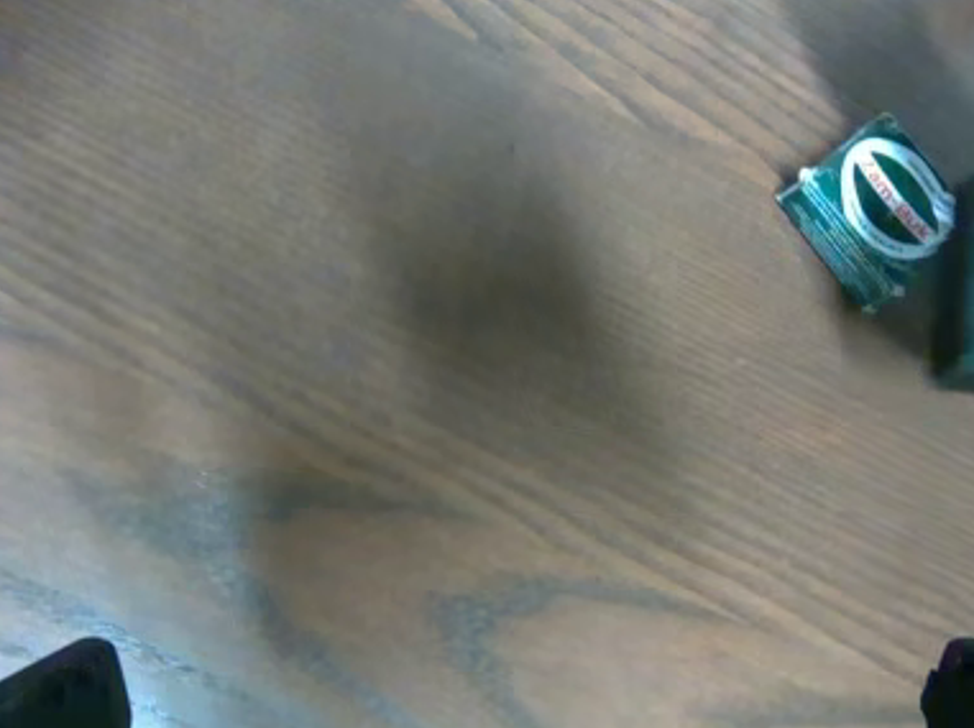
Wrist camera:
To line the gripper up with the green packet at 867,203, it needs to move 14 cm to the right.
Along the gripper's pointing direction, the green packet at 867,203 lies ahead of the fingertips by 27 cm.
